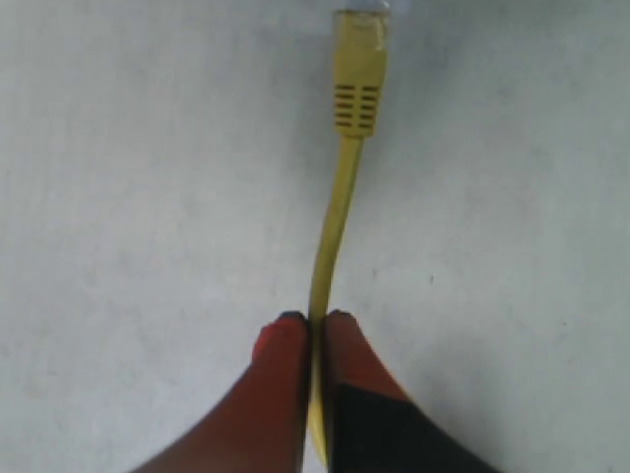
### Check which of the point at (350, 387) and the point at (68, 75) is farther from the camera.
point at (68, 75)

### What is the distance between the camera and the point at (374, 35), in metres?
0.108

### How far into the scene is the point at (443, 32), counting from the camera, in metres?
0.150

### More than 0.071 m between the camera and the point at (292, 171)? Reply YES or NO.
YES

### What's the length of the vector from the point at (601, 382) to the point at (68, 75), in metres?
0.191

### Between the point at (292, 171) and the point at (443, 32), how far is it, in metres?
0.060

